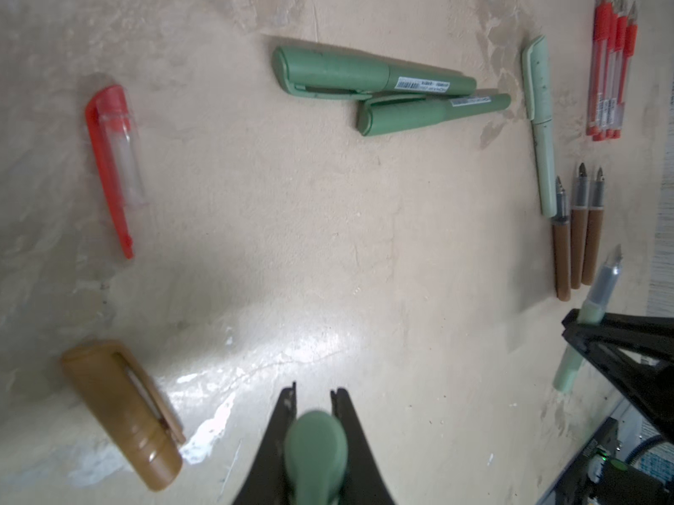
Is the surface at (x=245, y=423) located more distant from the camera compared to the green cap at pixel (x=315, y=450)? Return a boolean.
true
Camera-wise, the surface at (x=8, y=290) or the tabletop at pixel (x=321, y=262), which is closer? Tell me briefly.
The surface at (x=8, y=290) is the nearer one.
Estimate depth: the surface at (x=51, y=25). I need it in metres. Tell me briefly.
Depth: 0.078 metres.
